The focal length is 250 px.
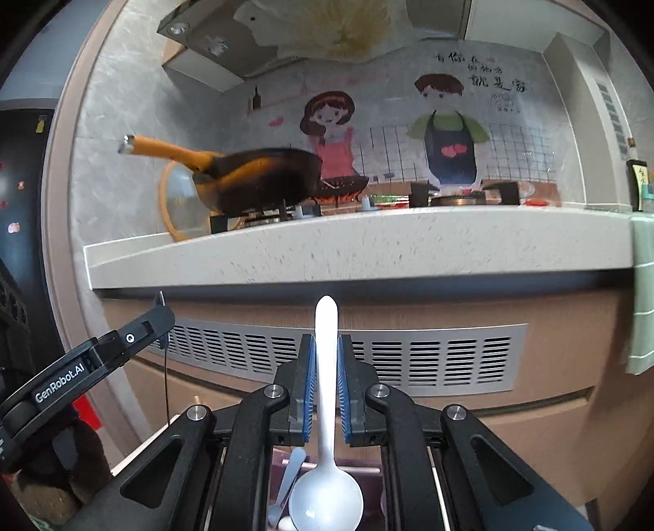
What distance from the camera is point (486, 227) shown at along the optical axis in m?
0.16

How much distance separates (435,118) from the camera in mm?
621

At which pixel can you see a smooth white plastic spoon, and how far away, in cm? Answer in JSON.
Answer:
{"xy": [326, 449], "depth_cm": 10.4}

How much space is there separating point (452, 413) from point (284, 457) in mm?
220

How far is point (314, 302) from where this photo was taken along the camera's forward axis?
252mm

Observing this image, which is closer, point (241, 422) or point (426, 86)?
point (241, 422)

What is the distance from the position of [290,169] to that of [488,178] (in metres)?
0.60

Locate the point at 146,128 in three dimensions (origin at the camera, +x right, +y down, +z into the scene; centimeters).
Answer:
(-54.8, -45.7, 52.5)

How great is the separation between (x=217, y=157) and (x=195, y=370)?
1.250ft

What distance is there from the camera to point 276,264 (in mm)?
227

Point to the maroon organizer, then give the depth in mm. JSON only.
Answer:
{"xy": [376, 478], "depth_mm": 176}

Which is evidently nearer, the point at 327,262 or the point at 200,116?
the point at 327,262

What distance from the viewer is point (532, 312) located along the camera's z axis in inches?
7.11

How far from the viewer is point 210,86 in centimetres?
74.6

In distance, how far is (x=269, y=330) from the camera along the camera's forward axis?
0.28 m

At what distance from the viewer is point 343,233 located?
201 millimetres

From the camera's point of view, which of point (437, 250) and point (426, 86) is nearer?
point (437, 250)

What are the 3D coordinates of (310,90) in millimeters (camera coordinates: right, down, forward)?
(-55, -668, 719)

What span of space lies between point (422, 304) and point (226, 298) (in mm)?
221
